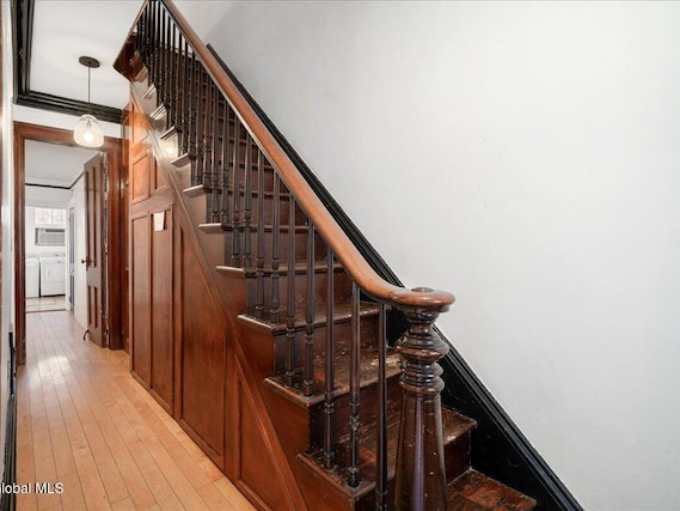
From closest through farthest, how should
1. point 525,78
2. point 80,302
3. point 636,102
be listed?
point 636,102 < point 525,78 < point 80,302

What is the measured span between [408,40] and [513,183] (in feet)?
3.01

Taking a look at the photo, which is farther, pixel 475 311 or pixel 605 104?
pixel 475 311

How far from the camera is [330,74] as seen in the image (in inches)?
87.0

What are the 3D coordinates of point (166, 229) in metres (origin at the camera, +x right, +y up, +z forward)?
(-1.21, 0.18, 2.45)

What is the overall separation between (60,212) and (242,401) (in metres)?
11.0

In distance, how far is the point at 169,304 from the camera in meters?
2.45

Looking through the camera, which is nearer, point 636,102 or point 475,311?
point 636,102

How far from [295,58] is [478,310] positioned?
2036 mm

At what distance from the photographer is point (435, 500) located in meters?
0.89

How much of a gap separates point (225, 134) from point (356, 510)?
1.60 meters

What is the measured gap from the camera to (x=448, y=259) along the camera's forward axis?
1.67m

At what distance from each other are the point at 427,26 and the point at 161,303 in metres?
2.40

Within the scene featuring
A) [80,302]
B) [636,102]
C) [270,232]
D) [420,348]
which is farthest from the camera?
[80,302]

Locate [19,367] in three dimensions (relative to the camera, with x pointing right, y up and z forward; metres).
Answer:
(-3.14, -1.10, 3.36)

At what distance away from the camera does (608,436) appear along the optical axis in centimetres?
125

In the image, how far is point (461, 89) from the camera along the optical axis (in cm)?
160

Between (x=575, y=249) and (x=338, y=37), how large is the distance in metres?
1.75

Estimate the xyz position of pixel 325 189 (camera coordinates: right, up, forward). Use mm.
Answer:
(-95, 416, 2264)

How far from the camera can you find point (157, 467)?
192 centimetres

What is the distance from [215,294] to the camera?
187cm

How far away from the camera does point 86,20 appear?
286 centimetres
